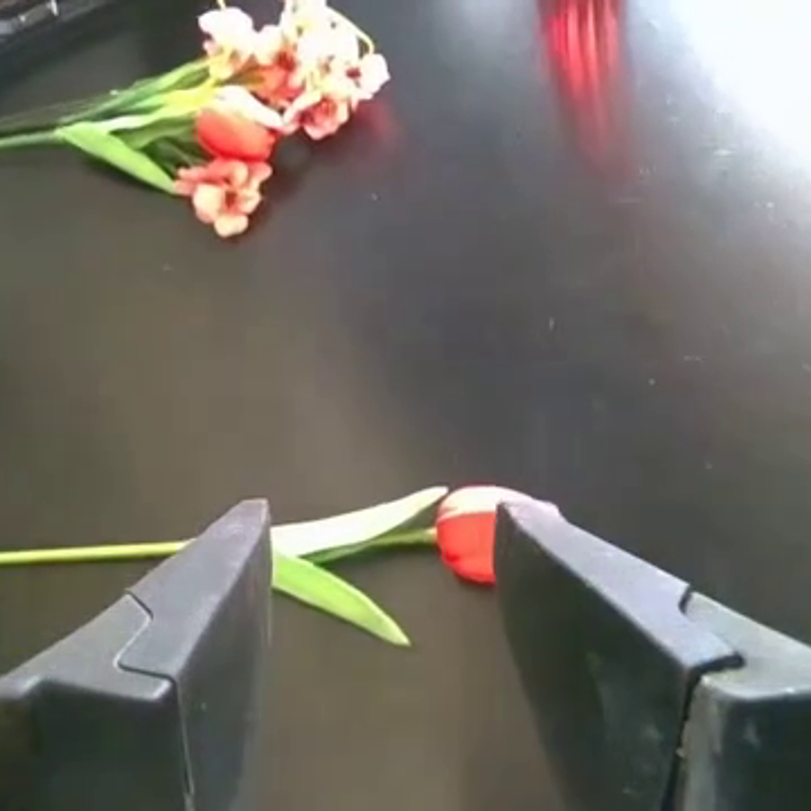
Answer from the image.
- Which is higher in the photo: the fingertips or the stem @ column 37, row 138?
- The stem @ column 37, row 138.
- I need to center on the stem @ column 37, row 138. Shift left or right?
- Left.
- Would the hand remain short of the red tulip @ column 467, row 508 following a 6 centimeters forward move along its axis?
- Yes.
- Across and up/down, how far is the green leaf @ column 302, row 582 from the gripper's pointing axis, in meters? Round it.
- Left: 0.02 meters / down: 0.11 meters.
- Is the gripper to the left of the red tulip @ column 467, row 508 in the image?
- Yes.
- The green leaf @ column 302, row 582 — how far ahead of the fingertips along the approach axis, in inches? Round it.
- 6 inches.
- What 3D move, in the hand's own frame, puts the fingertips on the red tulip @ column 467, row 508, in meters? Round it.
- Right: 0.04 meters / down: 0.07 meters / forward: 0.14 meters.
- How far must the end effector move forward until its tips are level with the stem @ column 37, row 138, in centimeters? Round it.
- 39 centimeters.
